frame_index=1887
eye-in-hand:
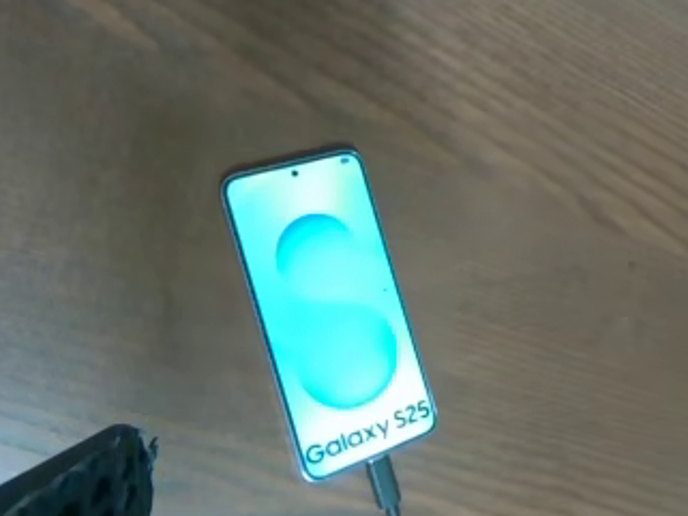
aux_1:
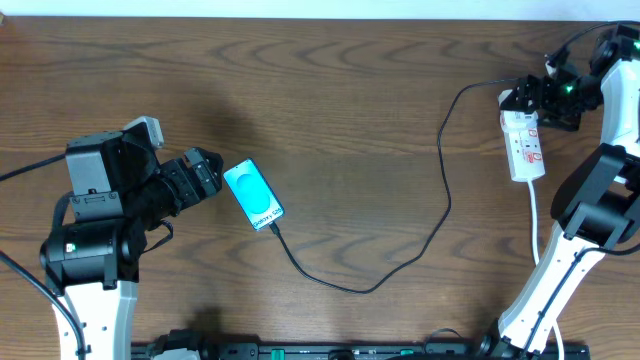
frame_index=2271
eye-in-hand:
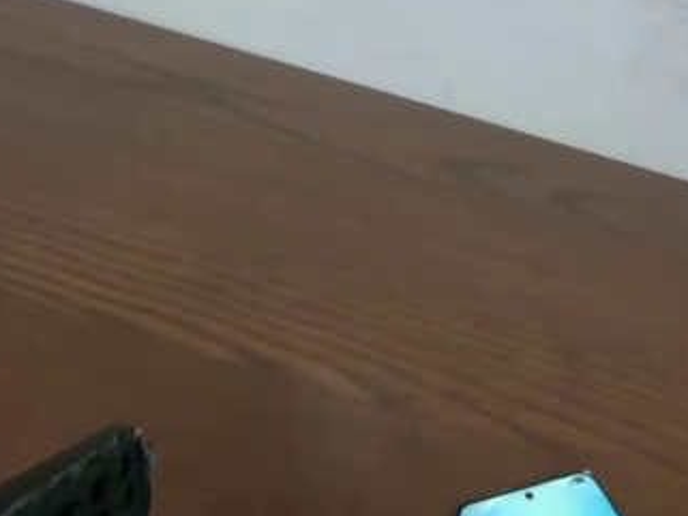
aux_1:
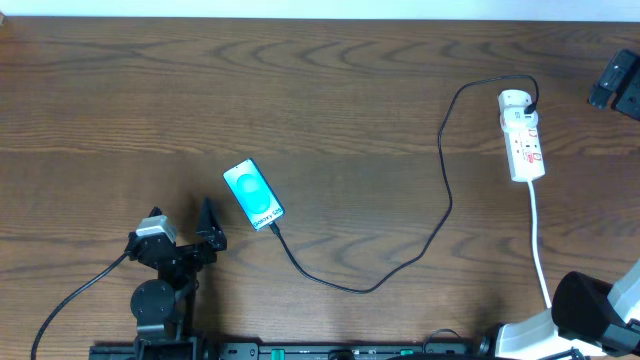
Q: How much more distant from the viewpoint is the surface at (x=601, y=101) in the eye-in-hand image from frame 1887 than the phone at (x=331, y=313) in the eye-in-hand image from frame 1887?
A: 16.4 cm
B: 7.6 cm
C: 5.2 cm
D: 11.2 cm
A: B
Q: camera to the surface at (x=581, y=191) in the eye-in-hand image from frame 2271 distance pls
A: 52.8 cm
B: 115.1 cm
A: A
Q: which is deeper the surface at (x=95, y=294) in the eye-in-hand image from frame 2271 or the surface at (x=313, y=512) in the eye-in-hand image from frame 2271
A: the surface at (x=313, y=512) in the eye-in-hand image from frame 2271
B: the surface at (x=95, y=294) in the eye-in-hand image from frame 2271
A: B
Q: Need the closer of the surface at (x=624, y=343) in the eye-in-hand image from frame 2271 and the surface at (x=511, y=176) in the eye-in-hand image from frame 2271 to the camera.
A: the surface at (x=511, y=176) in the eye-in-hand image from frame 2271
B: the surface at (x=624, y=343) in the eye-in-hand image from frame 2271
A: B
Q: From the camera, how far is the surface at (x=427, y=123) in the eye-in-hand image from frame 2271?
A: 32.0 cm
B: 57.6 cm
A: B
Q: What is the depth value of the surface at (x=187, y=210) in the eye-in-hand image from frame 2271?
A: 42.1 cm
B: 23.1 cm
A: A
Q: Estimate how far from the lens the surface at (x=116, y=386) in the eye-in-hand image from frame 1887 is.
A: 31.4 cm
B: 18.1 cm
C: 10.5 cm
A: A
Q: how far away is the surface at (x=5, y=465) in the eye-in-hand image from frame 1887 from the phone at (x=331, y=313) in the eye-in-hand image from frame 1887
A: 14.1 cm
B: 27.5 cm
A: A
